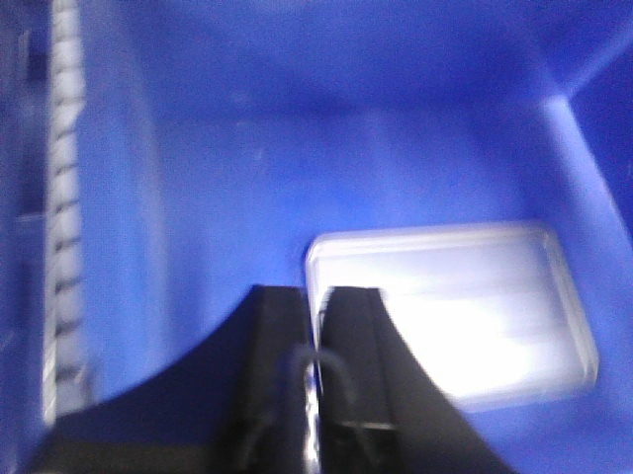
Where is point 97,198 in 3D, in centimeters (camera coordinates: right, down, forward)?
(-9.9, -0.8, 23.5)

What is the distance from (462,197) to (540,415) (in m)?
0.189

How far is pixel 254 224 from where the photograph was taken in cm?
41.7

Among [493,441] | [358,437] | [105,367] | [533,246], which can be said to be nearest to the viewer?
[358,437]

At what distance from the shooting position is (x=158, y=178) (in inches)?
16.35

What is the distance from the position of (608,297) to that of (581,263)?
1.47 inches

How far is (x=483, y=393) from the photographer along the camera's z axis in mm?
387

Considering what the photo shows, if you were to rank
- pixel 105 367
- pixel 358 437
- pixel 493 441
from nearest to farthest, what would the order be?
1. pixel 358 437
2. pixel 105 367
3. pixel 493 441

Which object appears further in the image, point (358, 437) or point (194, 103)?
point (194, 103)

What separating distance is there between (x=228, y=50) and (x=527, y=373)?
347 mm

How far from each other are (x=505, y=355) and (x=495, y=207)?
0.428 ft

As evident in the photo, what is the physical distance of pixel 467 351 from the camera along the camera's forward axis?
403 millimetres

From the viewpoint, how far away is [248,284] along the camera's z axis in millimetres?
397

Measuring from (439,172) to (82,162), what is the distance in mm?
323

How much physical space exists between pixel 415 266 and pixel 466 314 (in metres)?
0.059

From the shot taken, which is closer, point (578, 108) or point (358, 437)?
point (358, 437)

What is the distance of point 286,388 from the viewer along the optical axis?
0.250 ft

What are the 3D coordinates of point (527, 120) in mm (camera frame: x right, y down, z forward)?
(222, -94, 489)

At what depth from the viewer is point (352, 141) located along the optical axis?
1.481ft

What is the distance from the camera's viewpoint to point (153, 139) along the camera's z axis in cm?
41.9

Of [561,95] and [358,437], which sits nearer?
[358,437]

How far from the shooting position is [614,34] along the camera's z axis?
416 millimetres

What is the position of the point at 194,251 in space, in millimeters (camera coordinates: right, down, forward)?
(-90, 30, 400)
